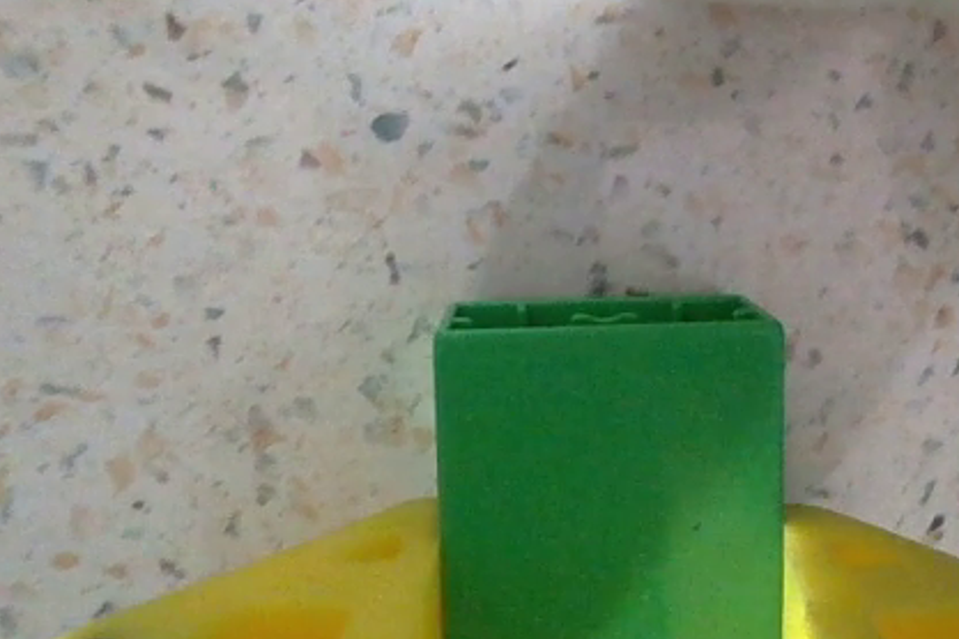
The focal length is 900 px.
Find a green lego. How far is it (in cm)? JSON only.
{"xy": [610, 428], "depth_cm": 8.3}
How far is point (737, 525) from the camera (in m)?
0.084
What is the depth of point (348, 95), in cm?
9.1
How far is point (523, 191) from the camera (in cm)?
9.4
